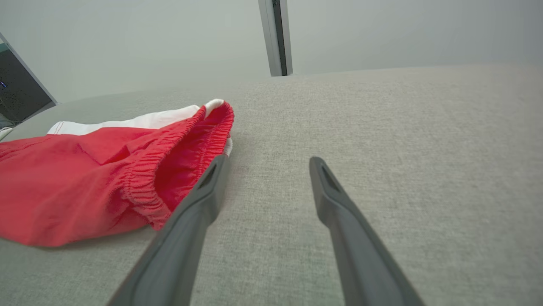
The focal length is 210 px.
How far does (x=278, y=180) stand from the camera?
17.0 centimetres

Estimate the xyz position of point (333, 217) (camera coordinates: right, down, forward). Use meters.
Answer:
(0.023, 0.025, 0.076)

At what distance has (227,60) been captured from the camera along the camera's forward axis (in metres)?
0.650

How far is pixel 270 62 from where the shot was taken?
25.09 inches

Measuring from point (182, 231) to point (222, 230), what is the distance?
8.5cm

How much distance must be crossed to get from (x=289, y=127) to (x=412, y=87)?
0.168m

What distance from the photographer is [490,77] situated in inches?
9.90

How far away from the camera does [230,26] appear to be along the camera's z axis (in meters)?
0.585

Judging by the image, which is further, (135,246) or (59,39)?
(59,39)

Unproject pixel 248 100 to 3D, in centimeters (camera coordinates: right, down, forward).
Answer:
(-3.1, -6.9, 29.0)

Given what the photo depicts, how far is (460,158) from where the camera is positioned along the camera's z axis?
0.522ft

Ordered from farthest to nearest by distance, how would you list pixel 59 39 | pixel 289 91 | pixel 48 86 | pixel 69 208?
1. pixel 48 86
2. pixel 59 39
3. pixel 289 91
4. pixel 69 208

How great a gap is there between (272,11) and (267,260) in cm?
61.4

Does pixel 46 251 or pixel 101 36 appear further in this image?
pixel 101 36

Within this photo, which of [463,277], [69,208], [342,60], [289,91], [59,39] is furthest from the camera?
[59,39]

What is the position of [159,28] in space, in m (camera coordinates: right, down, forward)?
(-0.333, -0.367, 0.614)

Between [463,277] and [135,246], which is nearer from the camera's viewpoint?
[463,277]

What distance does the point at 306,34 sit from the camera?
57.2 centimetres

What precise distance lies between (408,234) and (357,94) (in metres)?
0.184

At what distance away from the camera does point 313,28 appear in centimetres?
56.0

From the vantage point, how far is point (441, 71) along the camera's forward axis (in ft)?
0.918

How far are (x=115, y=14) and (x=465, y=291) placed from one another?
0.899m

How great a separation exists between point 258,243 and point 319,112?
0.157m
